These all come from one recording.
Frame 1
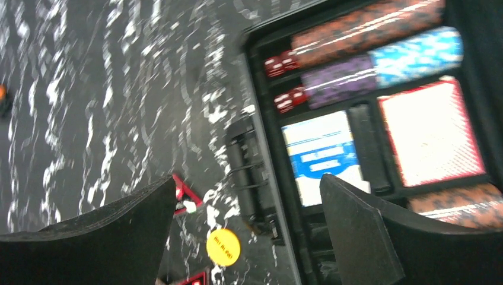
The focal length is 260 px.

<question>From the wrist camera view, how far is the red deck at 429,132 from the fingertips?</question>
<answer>About 19.6 cm.</answer>
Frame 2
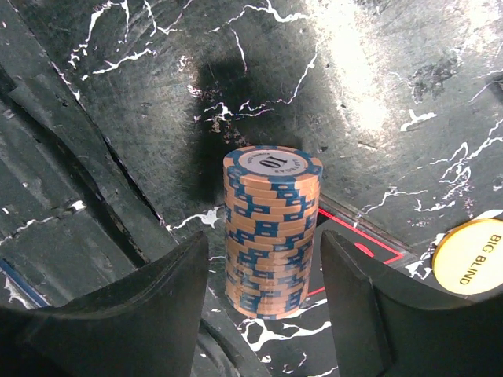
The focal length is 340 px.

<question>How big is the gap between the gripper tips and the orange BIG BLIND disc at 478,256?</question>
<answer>My estimate: 12.0 cm.</answer>
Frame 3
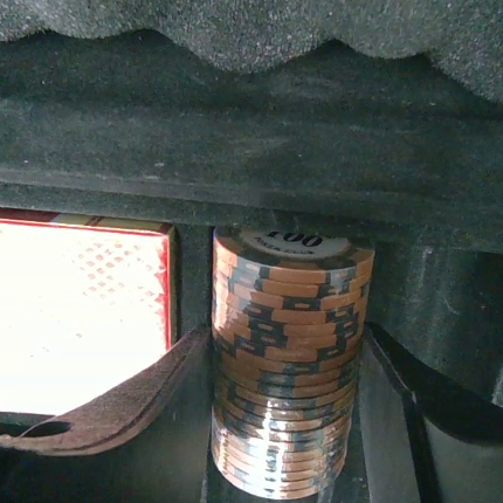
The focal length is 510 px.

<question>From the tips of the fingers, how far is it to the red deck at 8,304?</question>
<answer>Approximately 8.0 cm.</answer>
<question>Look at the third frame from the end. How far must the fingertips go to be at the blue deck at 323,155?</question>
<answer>14.4 cm in a straight line.</answer>
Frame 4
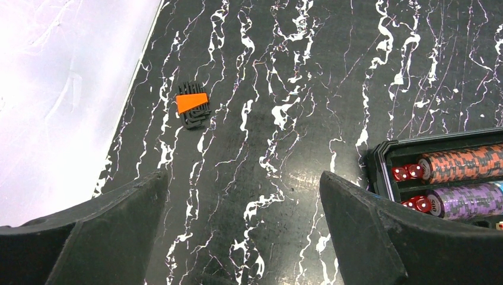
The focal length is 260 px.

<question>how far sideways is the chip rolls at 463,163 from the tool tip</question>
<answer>It's 26.5 cm right.</answer>
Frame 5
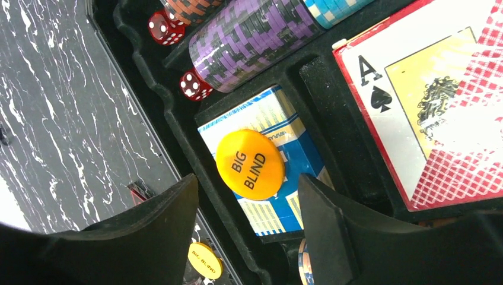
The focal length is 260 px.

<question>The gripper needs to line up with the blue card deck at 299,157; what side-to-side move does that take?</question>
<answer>Should be 3.0 cm right.</answer>
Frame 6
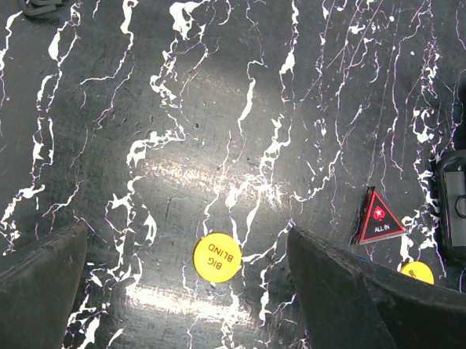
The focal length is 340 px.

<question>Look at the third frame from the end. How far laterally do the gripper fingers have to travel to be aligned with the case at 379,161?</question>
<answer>16.8 cm right, roughly.</answer>
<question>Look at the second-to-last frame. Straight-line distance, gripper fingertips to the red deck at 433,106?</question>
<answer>Estimated at 9.6 cm.</answer>
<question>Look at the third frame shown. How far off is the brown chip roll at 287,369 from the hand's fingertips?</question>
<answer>My estimate: 2.7 cm.</answer>
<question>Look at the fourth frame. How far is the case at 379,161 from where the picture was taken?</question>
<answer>That's 31.7 cm.</answer>
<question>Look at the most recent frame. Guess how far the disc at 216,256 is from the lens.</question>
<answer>Its depth is about 33.9 cm.</answer>
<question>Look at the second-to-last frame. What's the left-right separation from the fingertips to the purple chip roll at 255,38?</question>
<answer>I'd say 0.4 cm right.</answer>
